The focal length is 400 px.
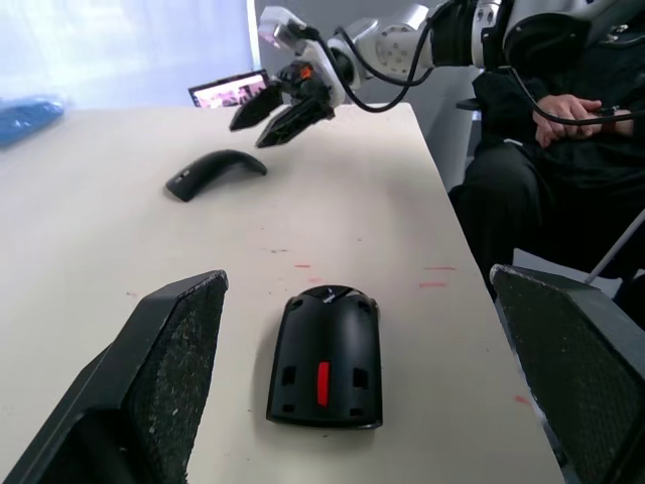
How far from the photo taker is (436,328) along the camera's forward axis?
0.807 ft

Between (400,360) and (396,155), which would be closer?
(400,360)

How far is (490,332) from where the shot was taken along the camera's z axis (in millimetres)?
240

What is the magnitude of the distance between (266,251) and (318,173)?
0.146 metres

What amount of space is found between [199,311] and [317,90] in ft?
1.241

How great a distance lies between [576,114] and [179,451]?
100.5cm

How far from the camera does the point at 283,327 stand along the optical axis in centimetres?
22.8

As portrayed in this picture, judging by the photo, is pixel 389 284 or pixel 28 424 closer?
pixel 28 424

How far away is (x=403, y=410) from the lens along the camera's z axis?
20.1cm

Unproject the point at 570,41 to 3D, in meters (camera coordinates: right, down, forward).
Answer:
(0.199, -0.161, 0.317)

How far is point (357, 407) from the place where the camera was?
186 mm

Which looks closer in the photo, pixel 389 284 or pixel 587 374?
pixel 587 374

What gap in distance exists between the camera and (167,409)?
0.217 ft

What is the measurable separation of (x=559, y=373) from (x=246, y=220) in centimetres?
31.8

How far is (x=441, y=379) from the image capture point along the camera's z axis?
214 mm

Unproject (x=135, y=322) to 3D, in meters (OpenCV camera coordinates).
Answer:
(-0.033, 0.014, 0.069)

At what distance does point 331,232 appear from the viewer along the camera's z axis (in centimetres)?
34.4

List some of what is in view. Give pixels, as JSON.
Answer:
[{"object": "seated person", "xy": [564, 111]}]
